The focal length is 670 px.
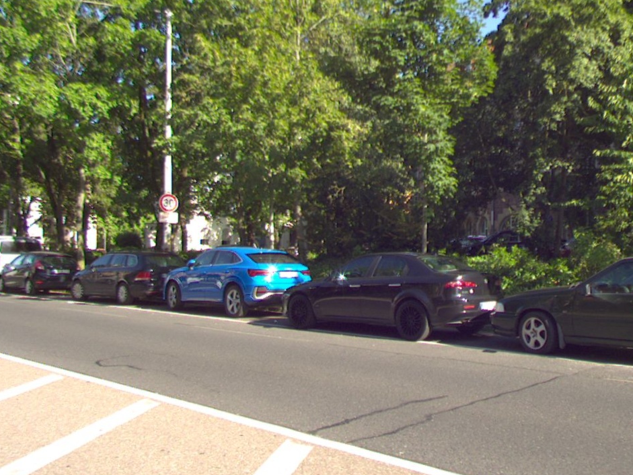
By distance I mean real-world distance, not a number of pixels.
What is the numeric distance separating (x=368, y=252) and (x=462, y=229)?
403cm

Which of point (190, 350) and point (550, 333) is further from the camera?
point (190, 350)

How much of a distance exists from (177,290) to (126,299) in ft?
7.87

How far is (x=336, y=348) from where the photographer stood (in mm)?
11297

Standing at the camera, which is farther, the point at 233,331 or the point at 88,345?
the point at 233,331

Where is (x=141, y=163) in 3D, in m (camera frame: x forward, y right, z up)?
(33.47, -8.28, 3.47)

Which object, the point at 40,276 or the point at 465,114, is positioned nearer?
the point at 465,114

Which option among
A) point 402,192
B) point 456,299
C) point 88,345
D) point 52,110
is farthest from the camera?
point 402,192

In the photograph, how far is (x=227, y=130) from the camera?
17.0 m

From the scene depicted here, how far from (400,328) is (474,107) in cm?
556

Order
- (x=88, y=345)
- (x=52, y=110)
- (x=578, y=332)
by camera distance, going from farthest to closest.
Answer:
(x=52, y=110)
(x=88, y=345)
(x=578, y=332)

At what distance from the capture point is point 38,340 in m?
13.0

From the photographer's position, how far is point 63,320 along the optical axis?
1744 centimetres

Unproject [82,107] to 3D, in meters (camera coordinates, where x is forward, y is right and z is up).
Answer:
(23.34, -7.68, 4.19)

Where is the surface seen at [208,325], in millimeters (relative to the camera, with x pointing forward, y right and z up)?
(15798, -2419, -1955)

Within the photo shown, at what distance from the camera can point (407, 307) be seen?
10.8 metres

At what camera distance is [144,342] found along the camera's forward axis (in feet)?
40.3

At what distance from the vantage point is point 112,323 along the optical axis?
16375 millimetres

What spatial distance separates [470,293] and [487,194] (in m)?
12.9

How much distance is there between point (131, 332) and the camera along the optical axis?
14.2 metres

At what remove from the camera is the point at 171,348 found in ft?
38.3

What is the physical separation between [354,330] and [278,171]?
22.7ft

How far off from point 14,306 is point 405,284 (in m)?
16.1
